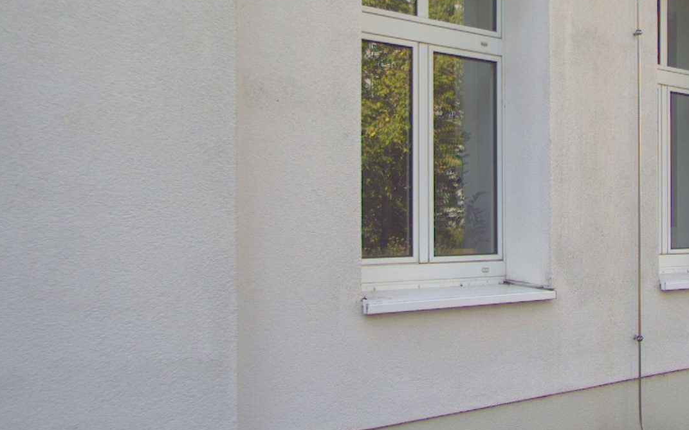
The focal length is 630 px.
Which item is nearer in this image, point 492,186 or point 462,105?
point 492,186

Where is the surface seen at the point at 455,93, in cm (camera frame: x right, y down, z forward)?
(75, -78, 419)

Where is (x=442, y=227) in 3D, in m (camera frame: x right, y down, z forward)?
(0.60, 0.07, 3.79)

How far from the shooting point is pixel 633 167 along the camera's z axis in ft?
11.8

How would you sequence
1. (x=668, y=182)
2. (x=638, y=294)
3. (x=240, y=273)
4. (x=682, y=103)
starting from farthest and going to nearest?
(x=668, y=182) > (x=682, y=103) > (x=638, y=294) > (x=240, y=273)

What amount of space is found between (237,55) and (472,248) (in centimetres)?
199

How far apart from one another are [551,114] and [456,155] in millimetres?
664

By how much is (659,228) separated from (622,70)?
1.28 meters

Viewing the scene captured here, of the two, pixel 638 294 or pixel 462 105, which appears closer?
pixel 638 294

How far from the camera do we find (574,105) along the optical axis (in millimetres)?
3402

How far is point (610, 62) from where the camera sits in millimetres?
3557

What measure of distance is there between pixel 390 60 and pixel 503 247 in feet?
4.21

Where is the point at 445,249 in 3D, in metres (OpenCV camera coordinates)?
(0.64, 0.21, 3.92)

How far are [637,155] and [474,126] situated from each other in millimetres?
1047

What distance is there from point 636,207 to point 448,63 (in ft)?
4.56

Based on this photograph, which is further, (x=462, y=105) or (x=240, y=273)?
(x=462, y=105)

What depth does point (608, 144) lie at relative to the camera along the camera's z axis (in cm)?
354

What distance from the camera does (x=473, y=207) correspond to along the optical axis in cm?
404

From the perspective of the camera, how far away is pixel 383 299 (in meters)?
3.36

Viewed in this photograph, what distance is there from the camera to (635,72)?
3.60m

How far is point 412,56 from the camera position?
347 centimetres

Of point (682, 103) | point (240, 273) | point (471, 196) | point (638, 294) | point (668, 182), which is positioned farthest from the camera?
point (668, 182)

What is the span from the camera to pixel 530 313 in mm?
3208
